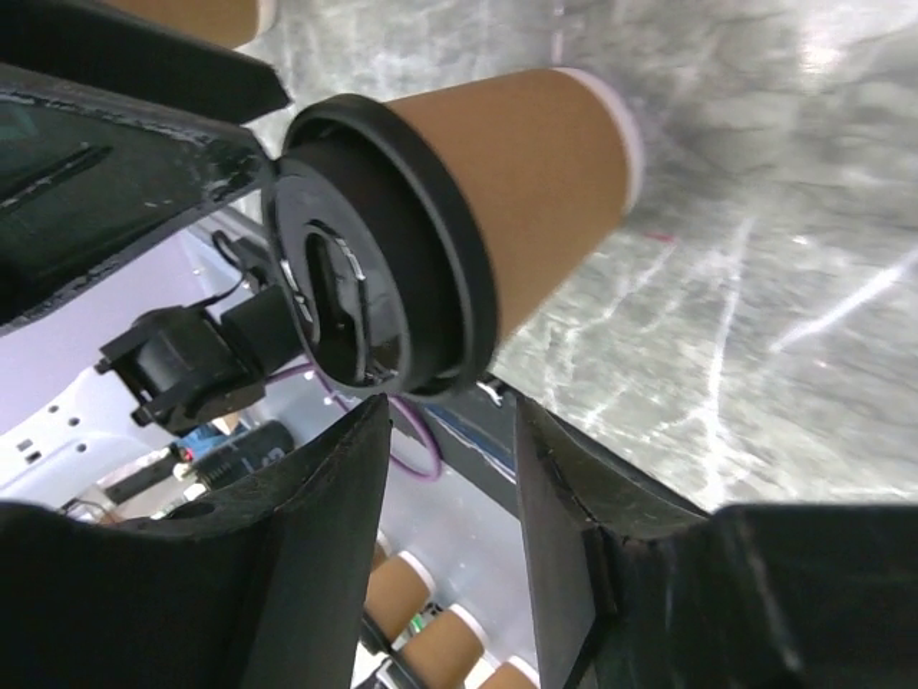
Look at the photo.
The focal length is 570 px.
- hand lateral shift for the cup near x=221, y=22: Left: 12 cm.
- jaw tip to the black lid near x=377, y=244 distance: 5 cm.
- fingers to the cup near x=221, y=22 forward along the gripper's pointing direction: 21 cm.
